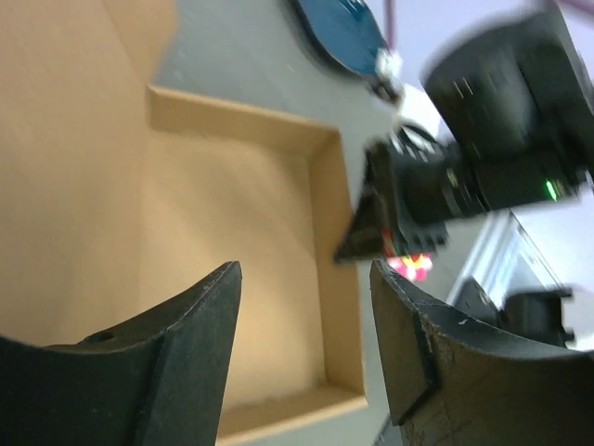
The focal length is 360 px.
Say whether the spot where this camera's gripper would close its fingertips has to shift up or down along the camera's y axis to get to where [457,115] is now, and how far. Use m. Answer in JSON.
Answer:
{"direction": "up", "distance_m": 0.080}

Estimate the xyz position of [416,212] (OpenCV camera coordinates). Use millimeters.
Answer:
(88, -9, 279)

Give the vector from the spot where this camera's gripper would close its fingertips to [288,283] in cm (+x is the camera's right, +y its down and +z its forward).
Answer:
(-1.5, 4.3, 22.7)

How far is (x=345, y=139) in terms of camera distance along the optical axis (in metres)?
0.494

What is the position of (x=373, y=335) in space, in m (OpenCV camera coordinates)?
(0.084, 0.130, 0.421)

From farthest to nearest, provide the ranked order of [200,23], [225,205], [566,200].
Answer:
[200,23] > [225,205] > [566,200]

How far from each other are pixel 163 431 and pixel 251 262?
28.7 centimetres

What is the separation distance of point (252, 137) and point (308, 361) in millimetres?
236

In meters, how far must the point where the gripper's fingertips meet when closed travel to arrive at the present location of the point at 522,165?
0.160

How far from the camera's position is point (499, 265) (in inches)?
23.59

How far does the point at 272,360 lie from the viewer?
1.129ft

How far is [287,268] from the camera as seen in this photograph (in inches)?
14.97

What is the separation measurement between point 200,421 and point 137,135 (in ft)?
0.910

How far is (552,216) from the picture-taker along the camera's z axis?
2.082 ft

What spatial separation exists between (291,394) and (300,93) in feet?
1.172

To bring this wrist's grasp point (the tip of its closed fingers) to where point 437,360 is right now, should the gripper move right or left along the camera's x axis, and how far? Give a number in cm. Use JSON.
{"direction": "right", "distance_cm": 2.7}

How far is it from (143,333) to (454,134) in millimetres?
205

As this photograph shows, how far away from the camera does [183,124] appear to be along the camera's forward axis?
0.342m

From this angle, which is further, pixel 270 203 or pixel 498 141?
pixel 270 203

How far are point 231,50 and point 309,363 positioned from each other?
0.368 metres

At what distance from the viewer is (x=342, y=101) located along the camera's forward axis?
51.4 cm

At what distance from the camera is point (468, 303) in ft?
1.712

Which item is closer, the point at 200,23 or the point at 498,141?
the point at 498,141

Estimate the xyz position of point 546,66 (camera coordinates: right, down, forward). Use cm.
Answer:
(12.1, -7.8, 17.7)

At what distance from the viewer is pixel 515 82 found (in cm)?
18.4

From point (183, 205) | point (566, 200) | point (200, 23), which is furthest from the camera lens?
point (200, 23)
